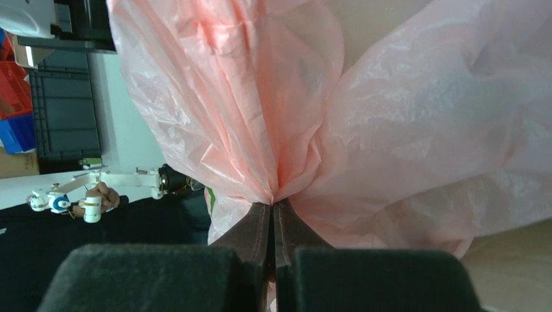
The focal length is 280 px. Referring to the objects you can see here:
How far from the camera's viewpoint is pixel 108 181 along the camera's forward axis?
2.871 feet

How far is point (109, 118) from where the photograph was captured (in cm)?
209.7

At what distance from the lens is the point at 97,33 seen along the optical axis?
36.1 cm

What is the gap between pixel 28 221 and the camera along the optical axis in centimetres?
76.3

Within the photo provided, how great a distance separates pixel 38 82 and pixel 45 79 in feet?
0.15

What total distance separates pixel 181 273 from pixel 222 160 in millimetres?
108

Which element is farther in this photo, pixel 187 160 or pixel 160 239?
pixel 160 239

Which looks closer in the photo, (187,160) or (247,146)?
(247,146)

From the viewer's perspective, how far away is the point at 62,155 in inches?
72.98

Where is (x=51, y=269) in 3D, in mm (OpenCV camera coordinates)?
(-582, 286, 721)

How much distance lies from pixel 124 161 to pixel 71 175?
33.7 cm

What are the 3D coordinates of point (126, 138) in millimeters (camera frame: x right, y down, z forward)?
(-1143, -159, 2139)

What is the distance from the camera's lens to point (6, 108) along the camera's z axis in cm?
177.6

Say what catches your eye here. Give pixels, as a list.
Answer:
- grocery bag (390, 130)

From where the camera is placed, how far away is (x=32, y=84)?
186.9 cm

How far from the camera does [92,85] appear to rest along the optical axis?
208.7 cm

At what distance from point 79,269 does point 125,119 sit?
96.17 inches

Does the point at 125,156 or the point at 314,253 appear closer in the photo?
the point at 314,253
